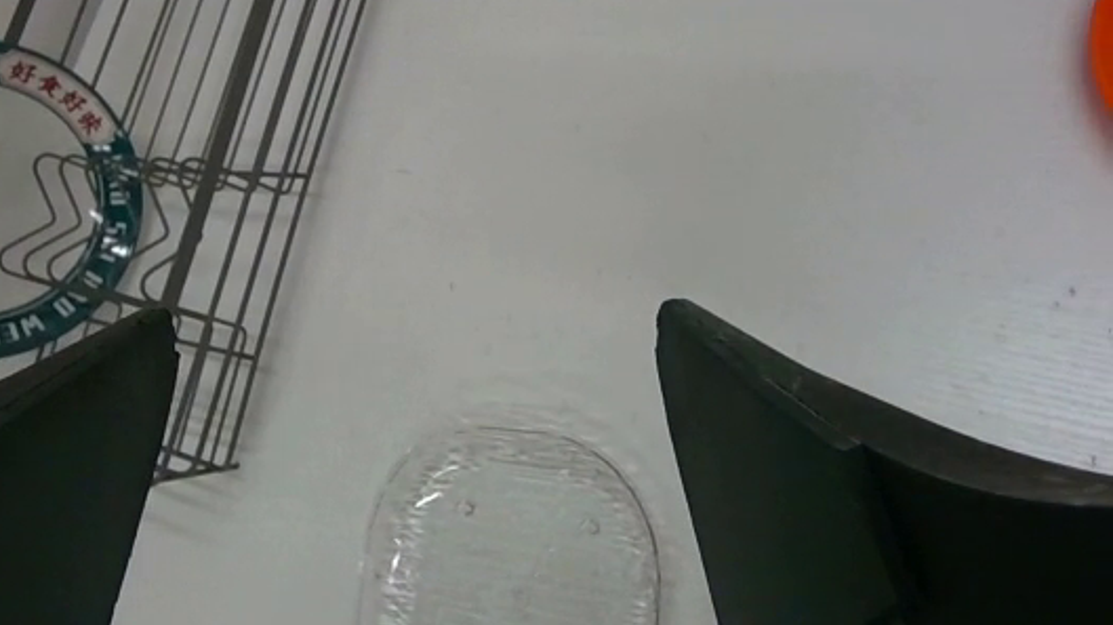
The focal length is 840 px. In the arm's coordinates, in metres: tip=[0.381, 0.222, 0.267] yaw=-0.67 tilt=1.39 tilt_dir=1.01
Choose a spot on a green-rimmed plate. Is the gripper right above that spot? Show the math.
Green-rimmed plate: at (1, 198)
Going straight down, the gripper lands at: (743, 495)
Error right in the image ≈ -0.383 m
Error up in the image ≈ 0.193 m
Image right, in the arm's axes = (cos(yaw), sin(yaw)) = (cos(-0.67), sin(-0.67)) = (0.784, -0.621)
Image up, in the arm's axes = (-sin(yaw), cos(yaw)) = (0.621, 0.784)
Move = error right × image right + error up × image up = -0.383 × (0.784, -0.621) + 0.193 × (0.621, 0.784) = (-0.180, 0.389) m
Target = tip + move = (0.381, 0.222) + (-0.180, 0.389) = (0.201, 0.611) m
Distance to move = √((-0.180)² + 0.389²) = 0.429 m
Lined up (within 0.02 m)? 0.429 ≥ 0.02, so no
